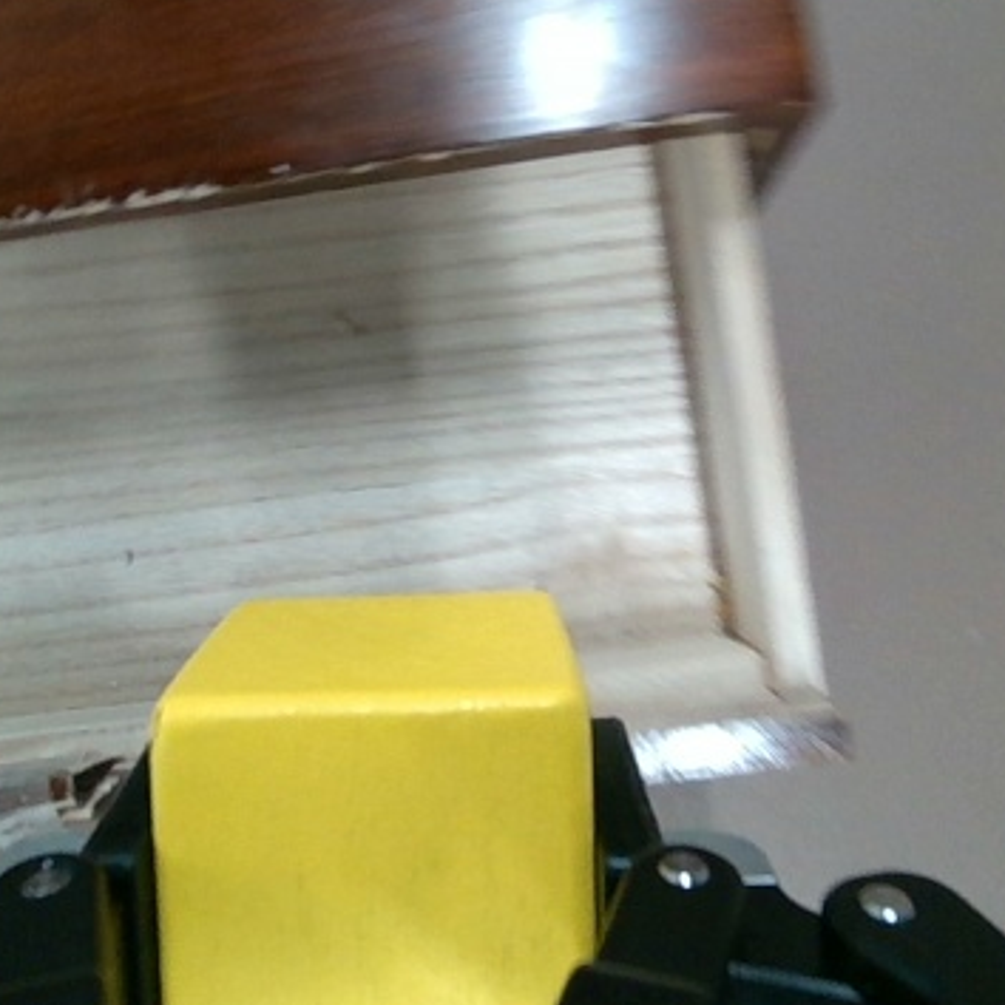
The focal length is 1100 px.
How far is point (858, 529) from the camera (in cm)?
43.4
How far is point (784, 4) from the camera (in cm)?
25.9
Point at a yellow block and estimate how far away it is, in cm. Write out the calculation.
Pixel: (379, 850)
Endpoints: (157, 820), (591, 820)
Size in pixels = 591 - 157 = 434 px
Physical size ~ 5.0 cm
Distance from the camera = focal length * physical size / size in pixels = 1100 * 5.0 / 434 = 12.7 cm
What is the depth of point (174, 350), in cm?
34.7
